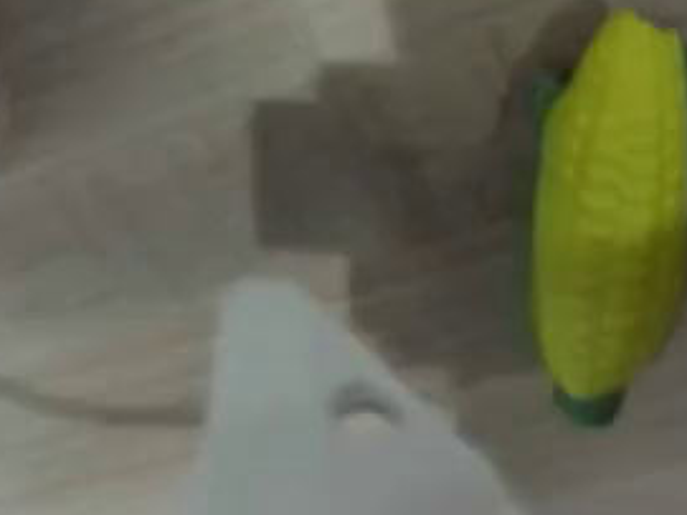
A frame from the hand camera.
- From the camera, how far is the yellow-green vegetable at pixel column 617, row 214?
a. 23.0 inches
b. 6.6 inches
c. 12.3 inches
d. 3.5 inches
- b
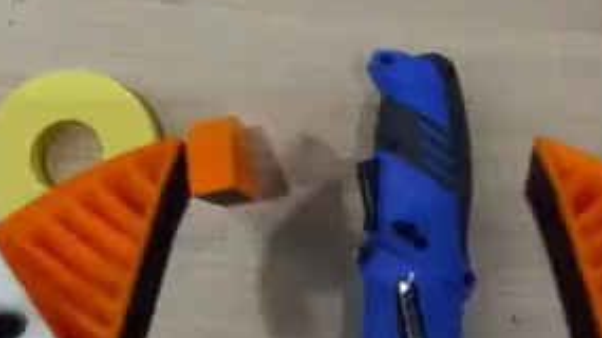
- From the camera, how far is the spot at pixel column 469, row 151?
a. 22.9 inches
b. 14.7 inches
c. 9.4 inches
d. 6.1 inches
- b
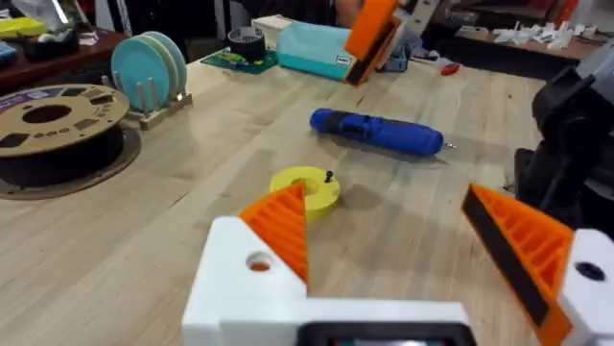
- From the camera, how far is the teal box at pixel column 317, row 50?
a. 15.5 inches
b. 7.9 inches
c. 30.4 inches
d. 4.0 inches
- c
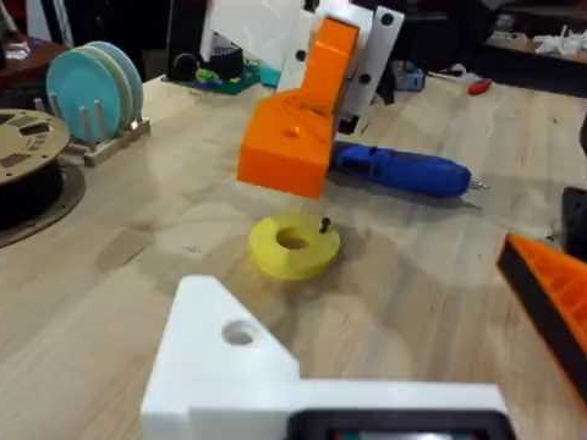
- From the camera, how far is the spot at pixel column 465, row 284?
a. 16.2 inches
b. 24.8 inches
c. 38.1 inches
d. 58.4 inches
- a
